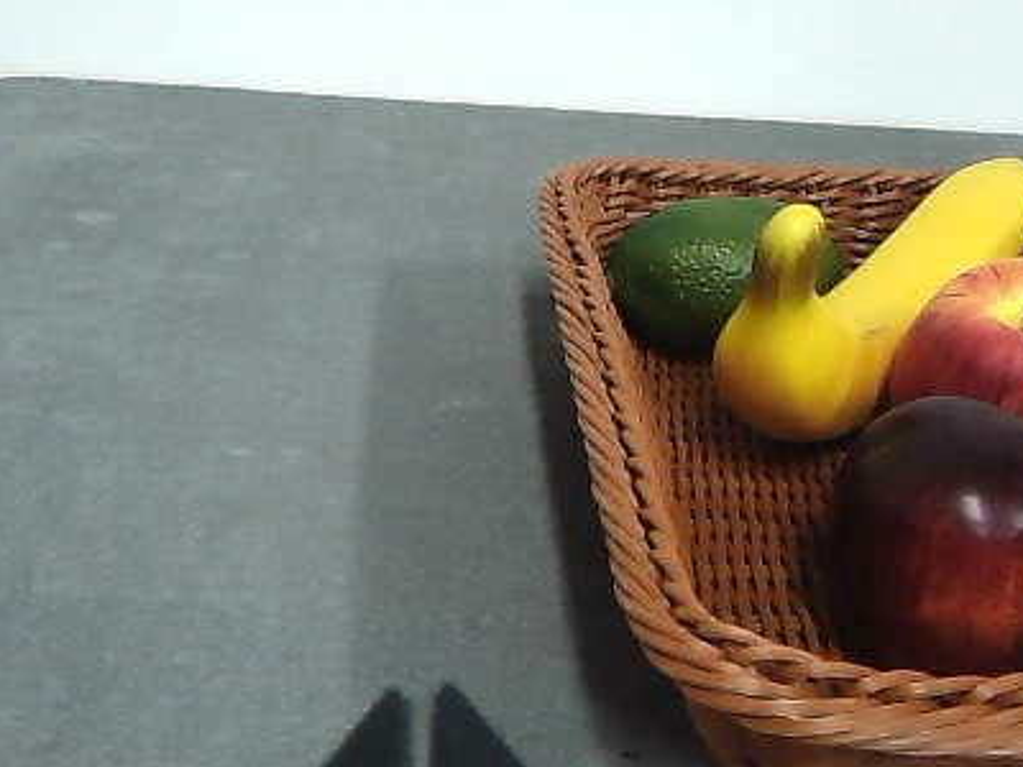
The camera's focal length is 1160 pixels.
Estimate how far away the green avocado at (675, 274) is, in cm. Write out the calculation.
Physical size ≈ 5.6 cm
Edges: (642, 340), (713, 199)
Size in pixels = √((713 - 642)² + (340 - 199)²) = 158 px
Depth = focal length · physical size / size in pixels = 1160 · 5.6 / 158 = 41.1 cm
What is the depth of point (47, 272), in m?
0.47
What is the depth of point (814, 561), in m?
0.33
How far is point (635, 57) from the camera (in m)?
0.69
